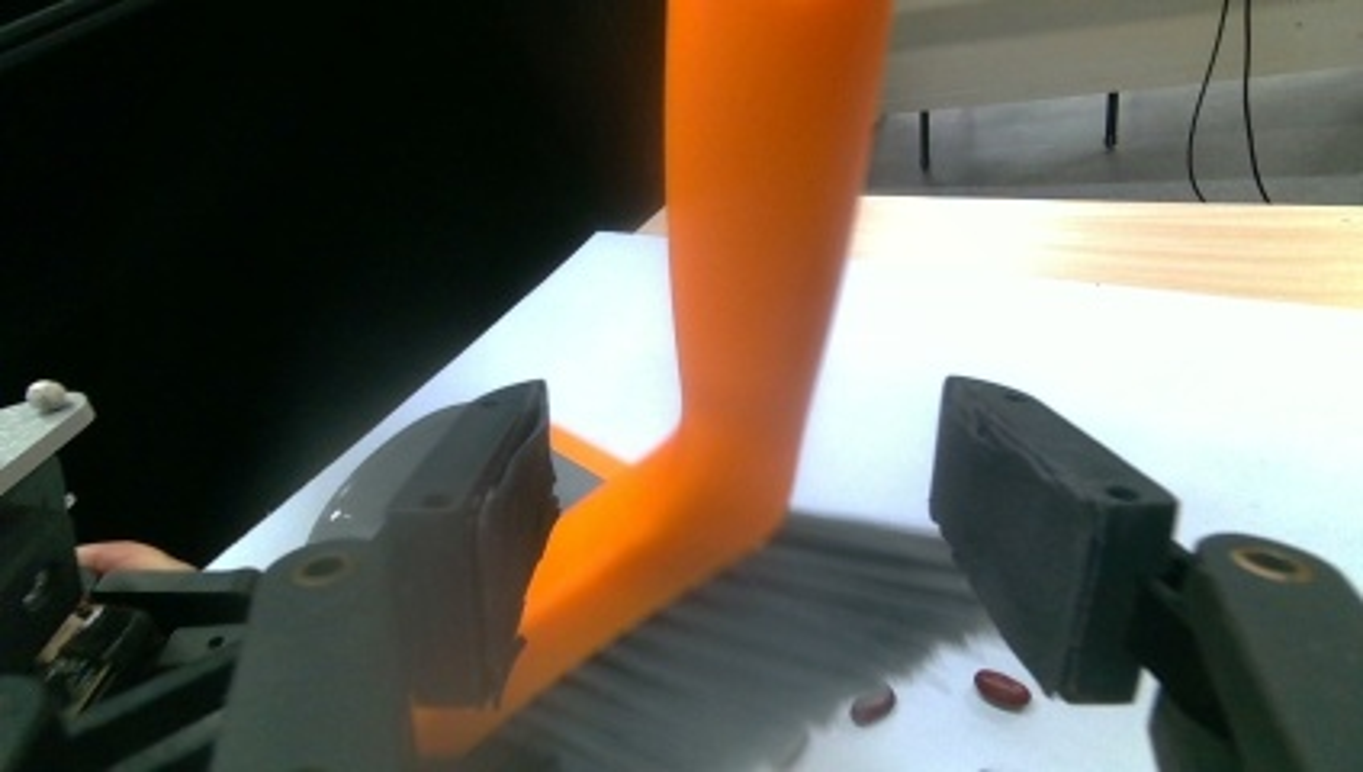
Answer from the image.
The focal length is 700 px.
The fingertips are 6.3 inches off the tabletop.
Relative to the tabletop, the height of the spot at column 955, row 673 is 0.0 inches.
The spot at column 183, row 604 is 5.7 inches above the tabletop.
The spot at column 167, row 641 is 5.6 inches above the tabletop.
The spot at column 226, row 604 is 5.5 inches above the tabletop.
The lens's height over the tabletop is 9.3 inches.
